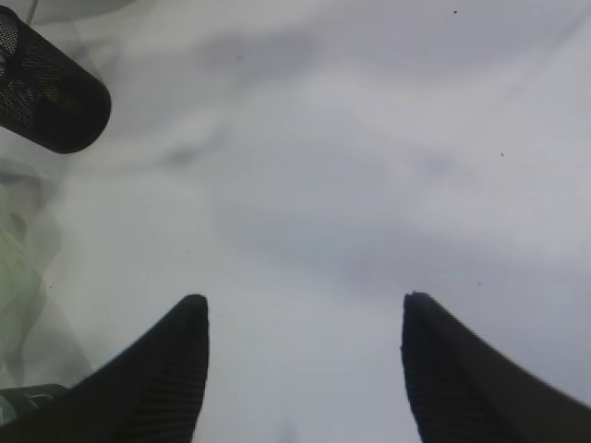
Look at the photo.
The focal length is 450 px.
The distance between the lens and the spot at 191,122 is 39.3 cm.
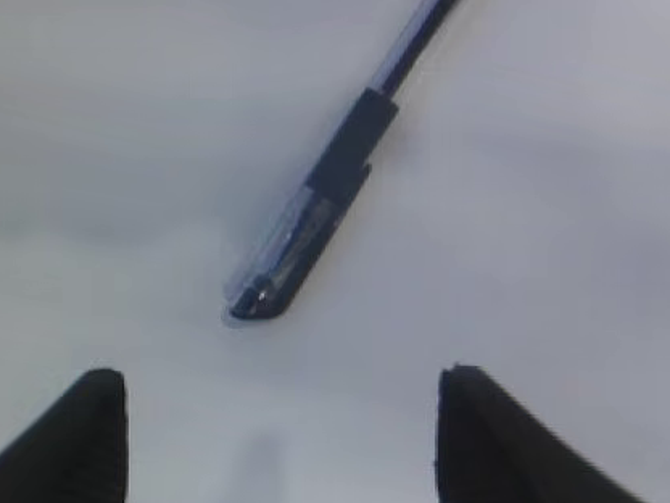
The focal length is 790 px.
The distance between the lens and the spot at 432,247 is 20.8 cm.
